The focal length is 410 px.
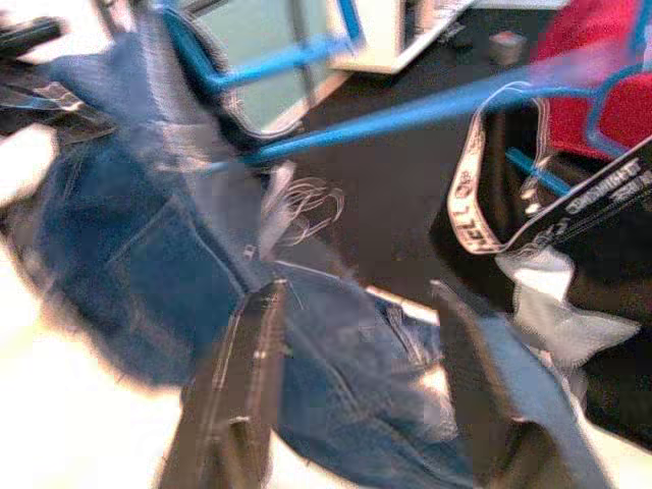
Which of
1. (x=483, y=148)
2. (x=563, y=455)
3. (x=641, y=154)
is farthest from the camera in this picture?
(x=483, y=148)

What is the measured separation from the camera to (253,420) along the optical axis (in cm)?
7.0

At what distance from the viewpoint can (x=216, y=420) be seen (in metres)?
0.070

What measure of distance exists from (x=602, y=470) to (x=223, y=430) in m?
0.060

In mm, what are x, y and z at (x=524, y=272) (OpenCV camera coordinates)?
(170, 28, 354)

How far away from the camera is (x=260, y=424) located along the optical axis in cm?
7.3

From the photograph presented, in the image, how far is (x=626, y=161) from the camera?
0.847 feet

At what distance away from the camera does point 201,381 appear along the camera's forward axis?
0.077 metres

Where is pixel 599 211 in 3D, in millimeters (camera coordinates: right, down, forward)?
(192, -20, 288)

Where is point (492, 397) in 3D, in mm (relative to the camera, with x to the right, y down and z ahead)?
(30, 29, 75)

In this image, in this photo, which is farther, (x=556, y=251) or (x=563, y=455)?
(x=556, y=251)

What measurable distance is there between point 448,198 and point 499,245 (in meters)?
0.069

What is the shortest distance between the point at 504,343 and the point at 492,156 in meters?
0.317

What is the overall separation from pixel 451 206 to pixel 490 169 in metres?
0.050

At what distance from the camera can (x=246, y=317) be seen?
0.299 feet

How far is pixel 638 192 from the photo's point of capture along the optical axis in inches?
10.53

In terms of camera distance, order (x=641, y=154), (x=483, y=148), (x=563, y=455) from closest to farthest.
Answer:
1. (x=563, y=455)
2. (x=641, y=154)
3. (x=483, y=148)

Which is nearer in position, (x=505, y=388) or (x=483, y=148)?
(x=505, y=388)

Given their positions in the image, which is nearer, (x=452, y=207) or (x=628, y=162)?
(x=628, y=162)

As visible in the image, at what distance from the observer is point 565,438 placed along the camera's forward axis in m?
0.067

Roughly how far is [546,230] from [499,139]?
9.6cm

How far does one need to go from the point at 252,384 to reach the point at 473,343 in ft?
0.150

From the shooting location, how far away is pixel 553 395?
7.5cm
